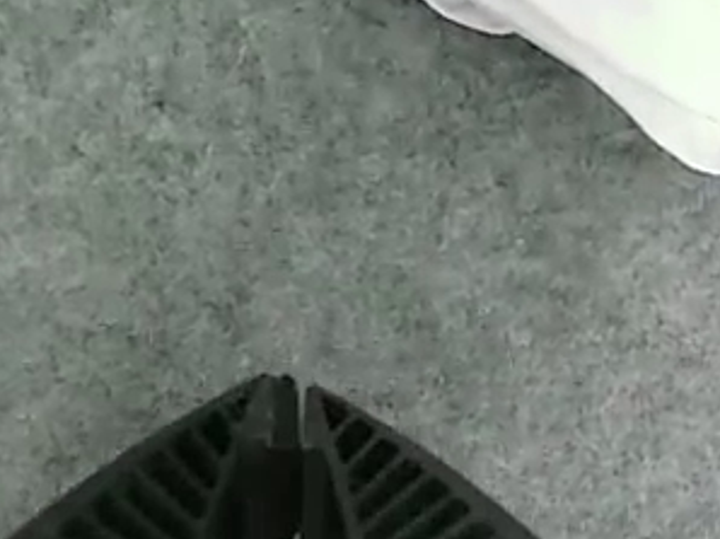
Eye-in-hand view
Q1. Range to the spot at pixel (x=264, y=56)? Reply in plain English.
A1. The spot at pixel (x=264, y=56) appears at a camera distance of 23.0 centimeters.

Q2. Report the depth value at the spot at pixel (x=368, y=385). Reply in plain English.
A2. In camera coordinates, the spot at pixel (x=368, y=385) has a depth of 24.7 centimeters.

Q3. Estimate how far from the lens the spot at pixel (x=341, y=158) is. Reply in plain English.
A3. Measured from the camera, the spot at pixel (x=341, y=158) is 23.7 centimeters away.

Q4. Estimate the distance from the camera to the spot at pixel (x=172, y=414). Reply in plain English.
A4. The depth of the spot at pixel (x=172, y=414) is 24.3 centimeters.

Q5. Tell me the distance from the viewpoint to the spot at pixel (x=230, y=346). Reply in plain English.
A5. Judging by eye, the spot at pixel (x=230, y=346) is 24.2 centimeters from the camera.

Q6. How far is the spot at pixel (x=97, y=392) away from the spot at pixel (x=368, y=385)? Reply in plain English.
A6. A string stretched from the spot at pixel (x=97, y=392) to the spot at pixel (x=368, y=385) would measure 6.0 centimeters.

